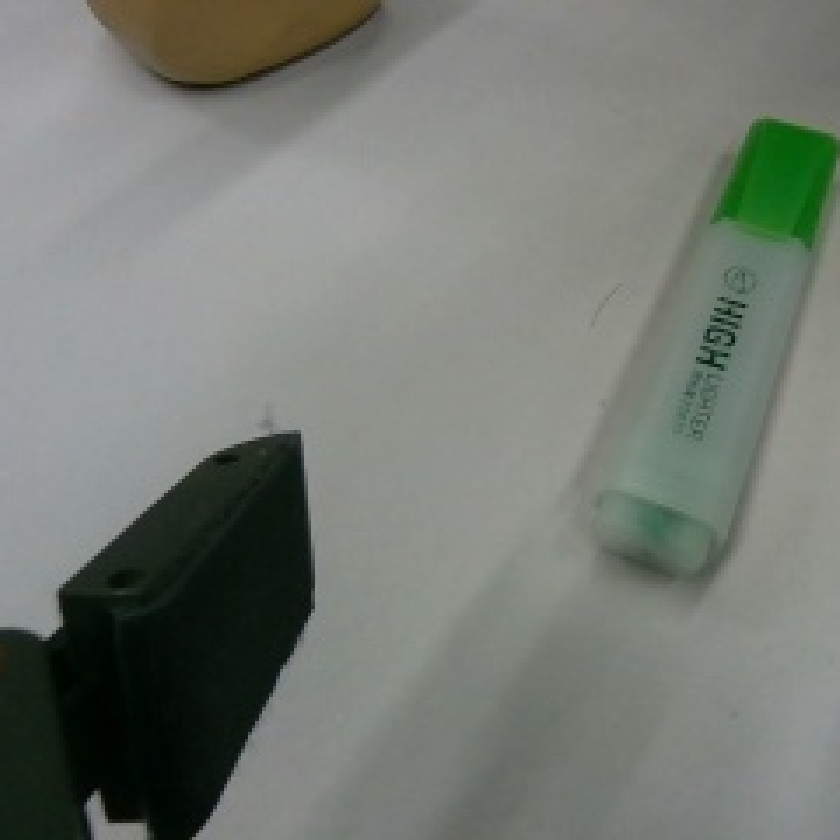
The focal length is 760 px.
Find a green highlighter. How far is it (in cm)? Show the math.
Position in the image: (712, 397)
Edge pixels: (662, 325), (781, 364)
Span in the image = sqrt((781 - 662)^2 + (364 - 325)^2) = 125 px
True span: about 2.6 cm
Depth = focal length * true span / span in the image = 760 * 2.6 / 125 = 15.8 cm
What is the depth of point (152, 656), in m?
0.062
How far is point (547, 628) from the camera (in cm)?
13.7
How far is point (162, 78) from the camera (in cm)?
22.1
